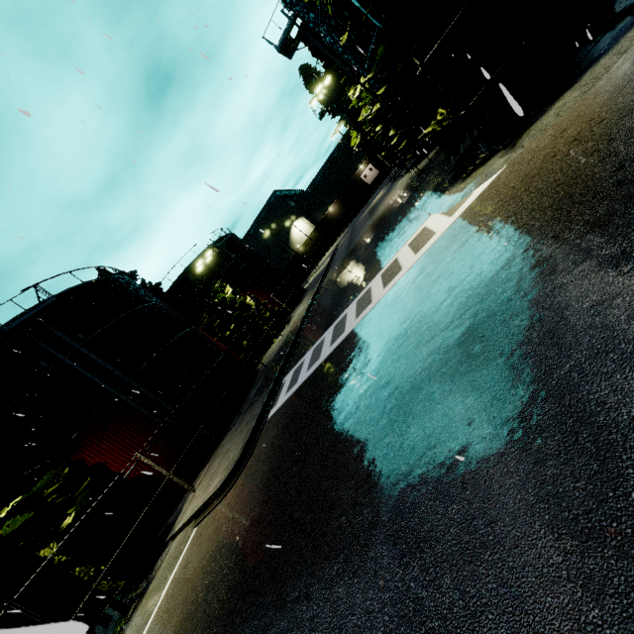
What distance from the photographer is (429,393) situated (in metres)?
4.48

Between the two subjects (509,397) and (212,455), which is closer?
(509,397)

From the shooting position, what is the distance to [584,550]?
201 centimetres

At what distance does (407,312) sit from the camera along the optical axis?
7.16m

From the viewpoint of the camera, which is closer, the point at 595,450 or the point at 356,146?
the point at 595,450

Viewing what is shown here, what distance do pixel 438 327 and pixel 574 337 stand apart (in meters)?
2.45

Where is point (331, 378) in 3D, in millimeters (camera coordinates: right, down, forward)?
(394, 1700, 8703)

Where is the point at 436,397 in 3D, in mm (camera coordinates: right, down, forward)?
(1614, 1091, 4285)

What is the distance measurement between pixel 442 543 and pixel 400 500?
0.78 metres

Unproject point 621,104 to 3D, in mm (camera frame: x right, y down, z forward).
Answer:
(4985, -3477, 5188)

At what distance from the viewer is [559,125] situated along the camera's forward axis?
22.3 ft

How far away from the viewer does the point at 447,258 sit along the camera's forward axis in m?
7.28

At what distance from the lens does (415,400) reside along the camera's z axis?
4.65m

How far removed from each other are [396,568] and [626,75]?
8687 millimetres

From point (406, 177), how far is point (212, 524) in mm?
26915

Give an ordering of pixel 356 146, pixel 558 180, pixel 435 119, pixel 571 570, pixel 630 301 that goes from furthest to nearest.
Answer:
pixel 356 146 > pixel 435 119 > pixel 558 180 > pixel 630 301 > pixel 571 570

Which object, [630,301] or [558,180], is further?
[558,180]

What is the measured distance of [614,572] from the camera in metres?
1.84

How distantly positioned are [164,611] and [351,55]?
77.7 feet

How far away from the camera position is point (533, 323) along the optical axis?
3668 millimetres

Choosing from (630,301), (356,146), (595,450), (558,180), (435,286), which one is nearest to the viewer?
(595,450)

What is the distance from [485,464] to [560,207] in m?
4.05

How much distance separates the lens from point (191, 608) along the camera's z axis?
6578mm
